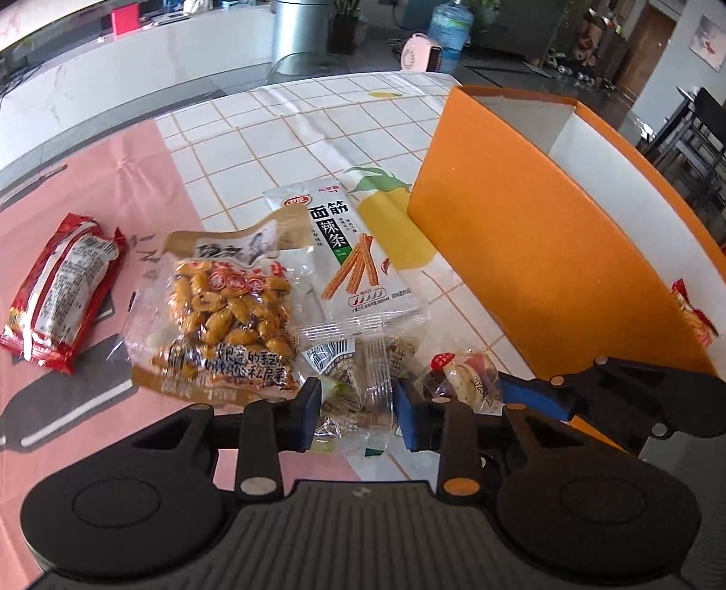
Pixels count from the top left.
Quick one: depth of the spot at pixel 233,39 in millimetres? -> 1121mm
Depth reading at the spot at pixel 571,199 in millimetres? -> 149mm
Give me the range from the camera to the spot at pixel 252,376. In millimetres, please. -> 153mm
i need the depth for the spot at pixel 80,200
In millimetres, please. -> 223mm
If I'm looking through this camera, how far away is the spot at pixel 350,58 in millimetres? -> 1502mm
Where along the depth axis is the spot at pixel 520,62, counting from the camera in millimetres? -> 2384mm
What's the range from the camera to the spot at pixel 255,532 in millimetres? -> 45mm
